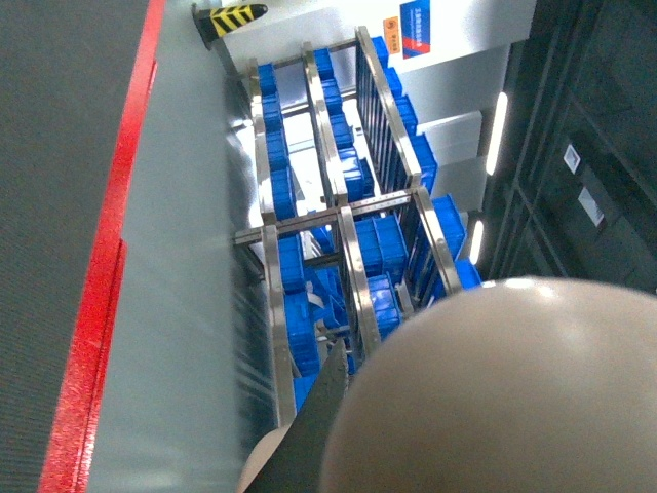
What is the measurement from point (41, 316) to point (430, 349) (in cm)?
24.0

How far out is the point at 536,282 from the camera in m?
0.081

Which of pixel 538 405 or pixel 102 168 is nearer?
pixel 538 405

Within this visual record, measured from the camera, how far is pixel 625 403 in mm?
60

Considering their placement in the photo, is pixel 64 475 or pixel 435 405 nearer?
pixel 435 405

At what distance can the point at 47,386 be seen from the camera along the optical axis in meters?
0.222

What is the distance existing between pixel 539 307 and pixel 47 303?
0.261 metres

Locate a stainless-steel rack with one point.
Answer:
(339, 205)

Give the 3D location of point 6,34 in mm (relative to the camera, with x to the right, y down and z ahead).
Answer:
(-208, -139, 257)

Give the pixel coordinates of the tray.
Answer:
(389, 242)

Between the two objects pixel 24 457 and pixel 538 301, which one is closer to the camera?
pixel 538 301

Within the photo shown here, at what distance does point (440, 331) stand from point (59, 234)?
0.268 m

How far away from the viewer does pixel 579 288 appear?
0.076 metres

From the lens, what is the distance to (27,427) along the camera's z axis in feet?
0.672

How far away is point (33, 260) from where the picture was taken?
23.4 cm

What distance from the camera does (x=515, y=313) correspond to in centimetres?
7.4

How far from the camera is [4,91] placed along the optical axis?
0.799ft

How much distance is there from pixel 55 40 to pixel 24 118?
91 mm

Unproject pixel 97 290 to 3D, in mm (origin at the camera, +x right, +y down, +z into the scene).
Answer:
(-165, 24, 280)
